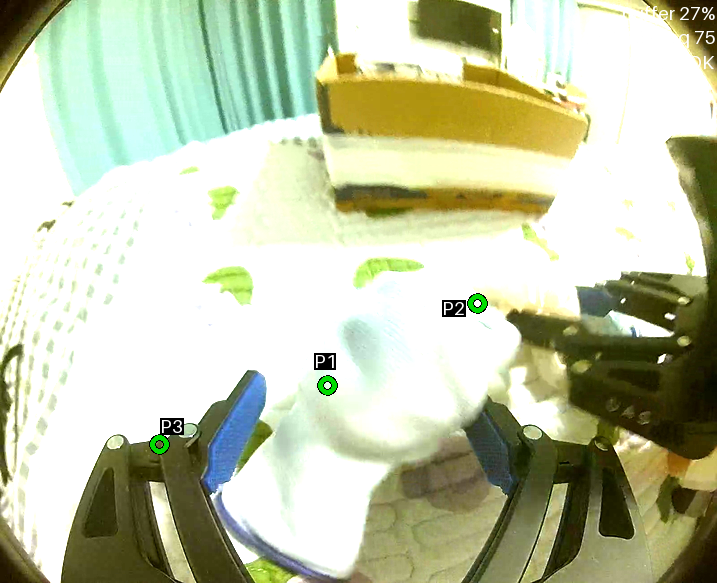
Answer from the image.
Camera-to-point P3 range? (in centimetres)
6.3
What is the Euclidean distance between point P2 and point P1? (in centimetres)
6.9
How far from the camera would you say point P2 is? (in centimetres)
10.8
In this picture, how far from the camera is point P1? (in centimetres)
9.1
